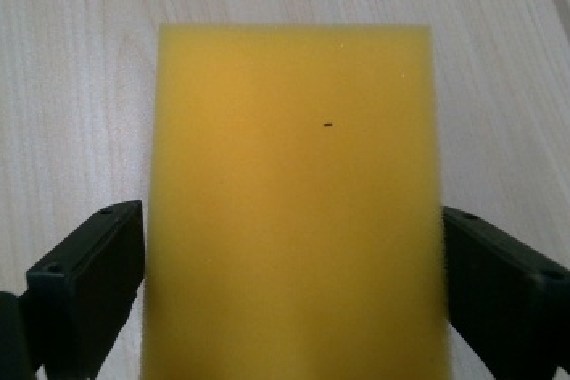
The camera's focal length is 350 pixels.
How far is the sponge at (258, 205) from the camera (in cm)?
7.5
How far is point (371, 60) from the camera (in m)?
0.086
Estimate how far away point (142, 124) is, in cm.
12.3
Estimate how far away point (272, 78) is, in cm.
8.7
